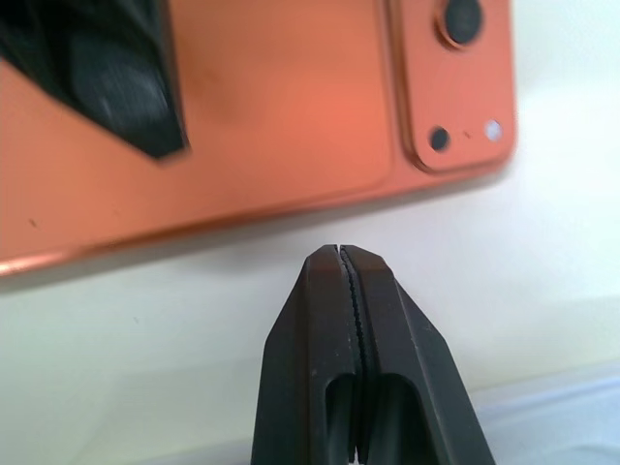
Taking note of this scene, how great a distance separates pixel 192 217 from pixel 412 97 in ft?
0.251

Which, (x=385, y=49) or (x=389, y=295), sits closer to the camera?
(x=389, y=295)

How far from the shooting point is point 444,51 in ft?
0.399

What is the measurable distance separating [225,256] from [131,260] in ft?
0.089

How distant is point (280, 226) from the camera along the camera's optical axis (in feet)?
0.381

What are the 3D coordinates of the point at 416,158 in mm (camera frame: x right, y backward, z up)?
(36, -123, 24)

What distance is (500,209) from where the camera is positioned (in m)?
0.142

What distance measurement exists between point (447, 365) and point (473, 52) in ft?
0.350

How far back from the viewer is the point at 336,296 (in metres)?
0.071

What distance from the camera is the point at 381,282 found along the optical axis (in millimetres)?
73

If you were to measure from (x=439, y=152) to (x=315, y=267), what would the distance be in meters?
0.069

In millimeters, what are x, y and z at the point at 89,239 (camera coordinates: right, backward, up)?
(-59, -104, -2)

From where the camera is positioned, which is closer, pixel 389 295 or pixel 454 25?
pixel 389 295

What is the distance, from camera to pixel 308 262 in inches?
3.22

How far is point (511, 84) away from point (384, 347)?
115mm

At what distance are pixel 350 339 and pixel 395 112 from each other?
0.274 feet

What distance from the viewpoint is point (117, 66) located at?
61 millimetres

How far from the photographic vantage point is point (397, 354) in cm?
6.0

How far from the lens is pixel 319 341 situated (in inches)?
2.42

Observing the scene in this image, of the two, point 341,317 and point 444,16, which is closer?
point 341,317

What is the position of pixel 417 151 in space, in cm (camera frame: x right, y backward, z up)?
(3.6, -12.1, 2.6)
